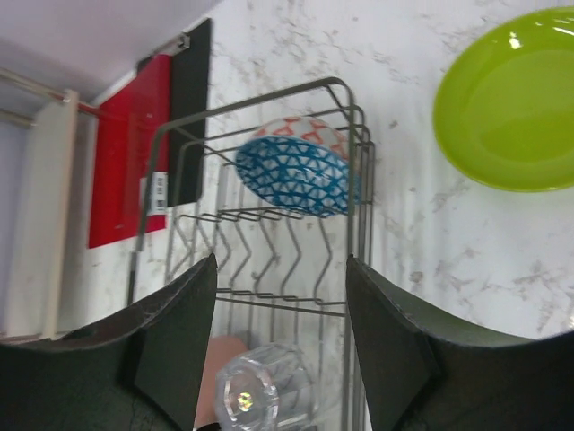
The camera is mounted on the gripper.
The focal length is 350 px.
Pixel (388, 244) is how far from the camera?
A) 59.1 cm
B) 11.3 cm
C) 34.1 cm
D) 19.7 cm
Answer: C)
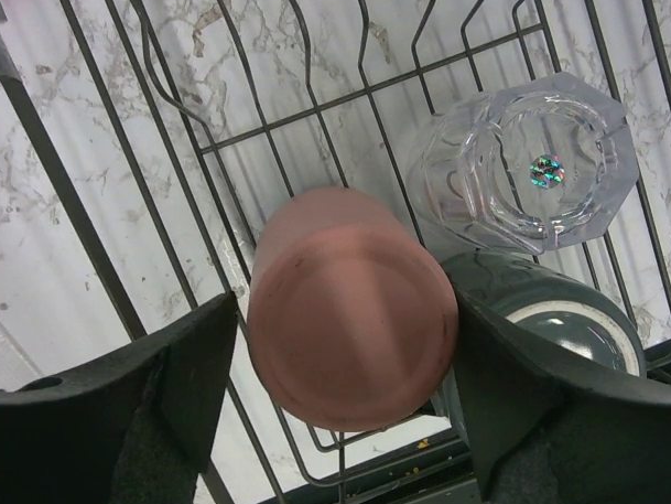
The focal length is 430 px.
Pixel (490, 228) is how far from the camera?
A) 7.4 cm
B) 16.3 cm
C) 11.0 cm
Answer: B)
